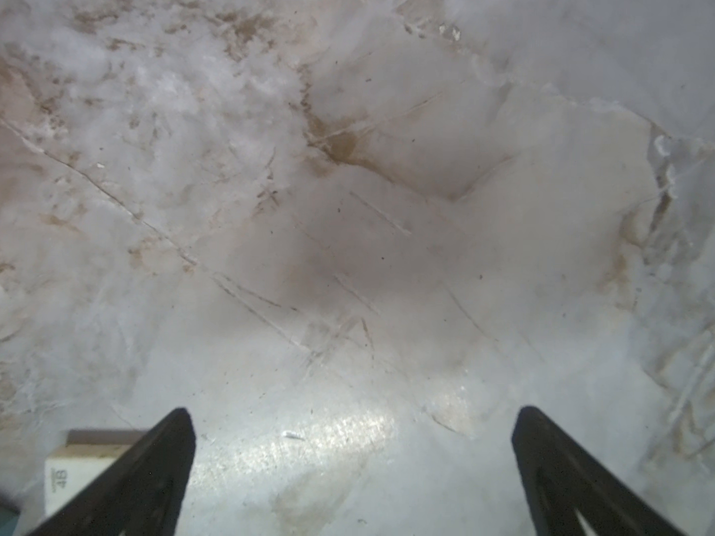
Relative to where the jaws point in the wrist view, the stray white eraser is 5 cm down.
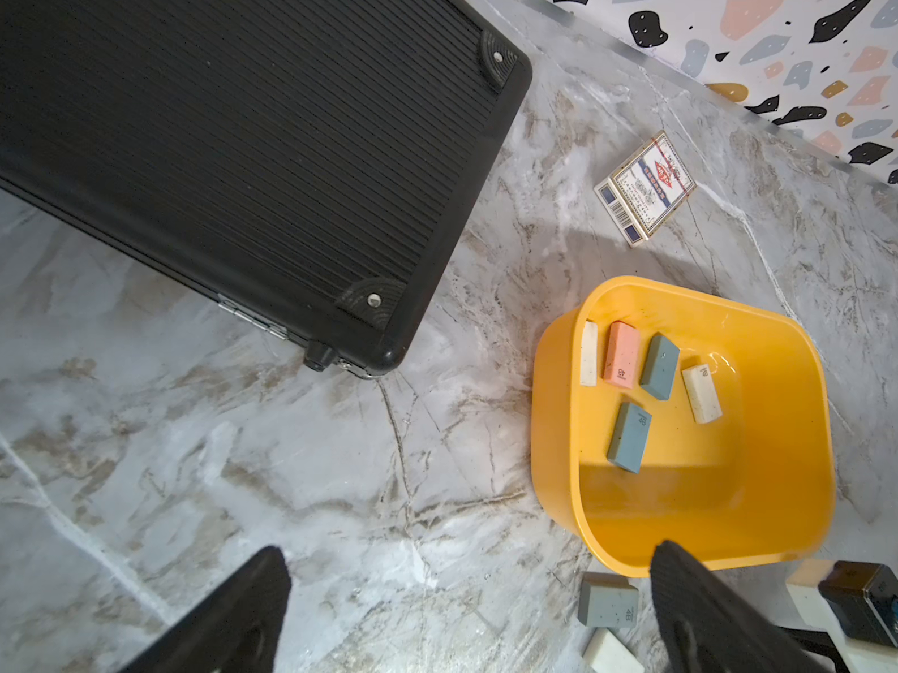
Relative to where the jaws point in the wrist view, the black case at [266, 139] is 9 cm up.
